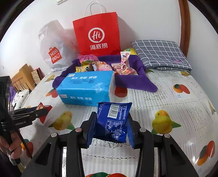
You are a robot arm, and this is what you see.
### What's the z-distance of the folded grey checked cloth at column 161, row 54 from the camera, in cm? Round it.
36

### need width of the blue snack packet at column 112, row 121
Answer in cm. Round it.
4

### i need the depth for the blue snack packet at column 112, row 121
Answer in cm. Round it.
10

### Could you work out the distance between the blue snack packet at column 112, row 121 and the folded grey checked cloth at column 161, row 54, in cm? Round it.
44

